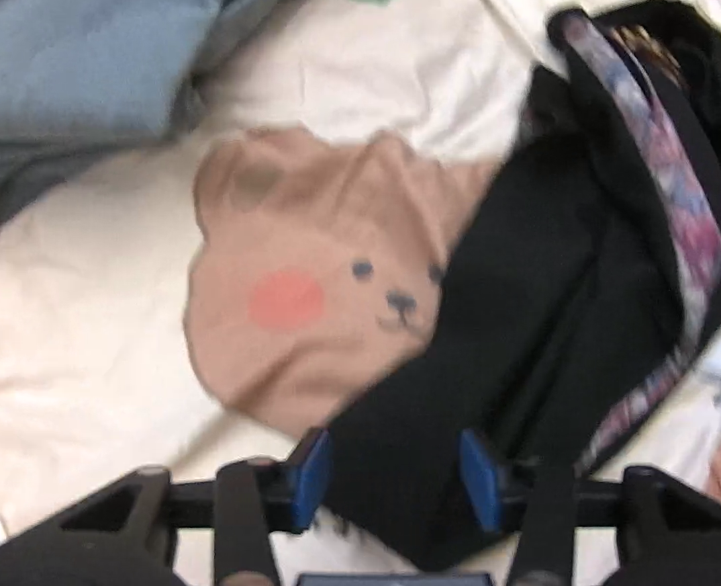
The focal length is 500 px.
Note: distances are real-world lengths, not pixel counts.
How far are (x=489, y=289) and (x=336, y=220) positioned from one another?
0.276 feet

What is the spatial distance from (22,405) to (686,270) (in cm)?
34.8

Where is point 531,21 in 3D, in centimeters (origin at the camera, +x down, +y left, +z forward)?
(-20.7, -12.5, 32.0)

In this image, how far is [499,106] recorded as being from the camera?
28.2cm

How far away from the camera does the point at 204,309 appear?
0.759 feet

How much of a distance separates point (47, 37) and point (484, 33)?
0.27m

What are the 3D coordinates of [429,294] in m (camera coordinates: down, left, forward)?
(0.001, -0.034, 0.240)

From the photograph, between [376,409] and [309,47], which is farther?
[309,47]

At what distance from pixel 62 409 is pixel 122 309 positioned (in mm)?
59

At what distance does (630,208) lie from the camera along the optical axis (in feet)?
0.81

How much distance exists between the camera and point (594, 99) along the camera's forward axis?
263 mm

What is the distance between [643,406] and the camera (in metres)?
0.22

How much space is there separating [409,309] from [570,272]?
8.2cm

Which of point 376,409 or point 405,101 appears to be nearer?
point 376,409

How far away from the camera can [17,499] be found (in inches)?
6.99

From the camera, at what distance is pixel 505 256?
230 millimetres

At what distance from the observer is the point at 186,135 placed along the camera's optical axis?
0.830 ft

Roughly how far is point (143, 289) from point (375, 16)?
0.706ft

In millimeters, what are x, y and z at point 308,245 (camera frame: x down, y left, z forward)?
(-24, 26, 246)

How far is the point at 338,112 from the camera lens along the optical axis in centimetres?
26.0
